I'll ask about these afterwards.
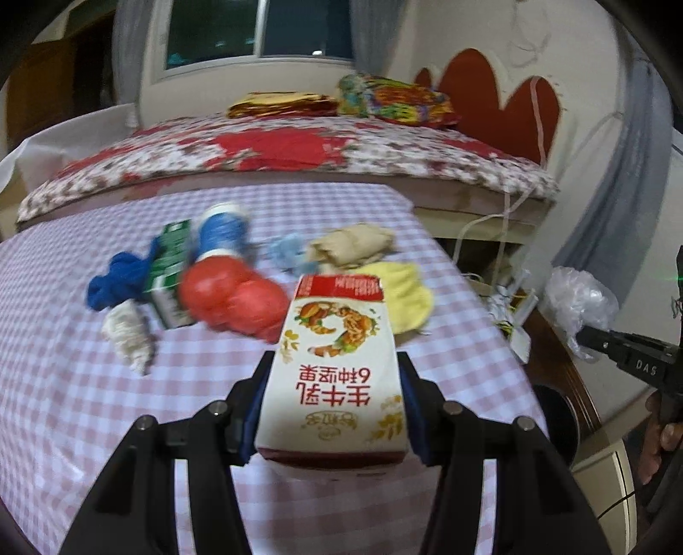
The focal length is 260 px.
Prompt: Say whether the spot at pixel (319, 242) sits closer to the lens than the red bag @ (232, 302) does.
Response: no

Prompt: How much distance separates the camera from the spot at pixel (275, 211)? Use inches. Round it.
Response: 16

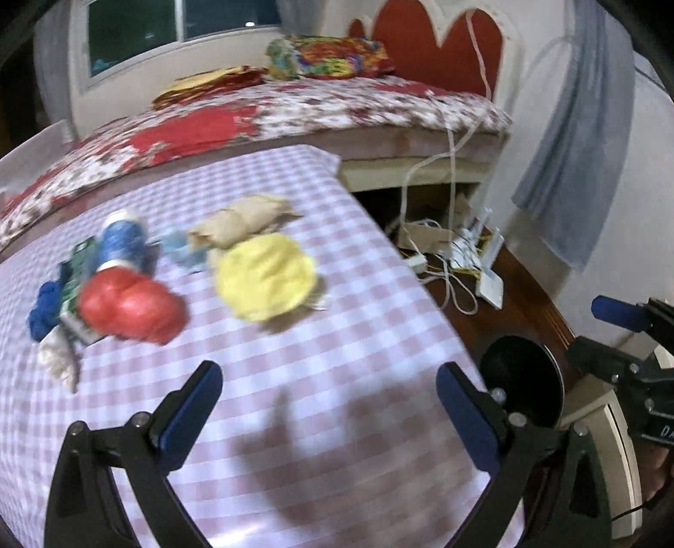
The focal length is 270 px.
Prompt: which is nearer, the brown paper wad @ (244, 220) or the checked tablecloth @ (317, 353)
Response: checked tablecloth

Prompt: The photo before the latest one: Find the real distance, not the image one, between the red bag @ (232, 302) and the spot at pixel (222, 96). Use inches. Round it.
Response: 81

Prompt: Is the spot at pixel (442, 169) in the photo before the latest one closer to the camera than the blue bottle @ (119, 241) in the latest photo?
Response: no

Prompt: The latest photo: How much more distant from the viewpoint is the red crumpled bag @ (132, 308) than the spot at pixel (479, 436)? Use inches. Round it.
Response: 4

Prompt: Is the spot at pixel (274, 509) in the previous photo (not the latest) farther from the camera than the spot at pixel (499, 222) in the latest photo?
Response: no

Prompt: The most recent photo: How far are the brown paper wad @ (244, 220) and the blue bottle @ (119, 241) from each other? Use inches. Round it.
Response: 6

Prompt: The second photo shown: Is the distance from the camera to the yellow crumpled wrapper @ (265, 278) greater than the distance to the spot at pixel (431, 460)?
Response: yes

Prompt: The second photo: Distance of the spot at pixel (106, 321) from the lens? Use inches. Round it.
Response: 6

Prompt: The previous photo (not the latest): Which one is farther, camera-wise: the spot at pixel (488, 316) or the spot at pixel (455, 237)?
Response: spot at pixel (455, 237)

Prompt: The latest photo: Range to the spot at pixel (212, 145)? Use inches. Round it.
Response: 18

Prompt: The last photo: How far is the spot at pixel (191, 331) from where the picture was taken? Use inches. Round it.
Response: 8

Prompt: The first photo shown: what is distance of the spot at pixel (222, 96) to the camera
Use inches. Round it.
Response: 56

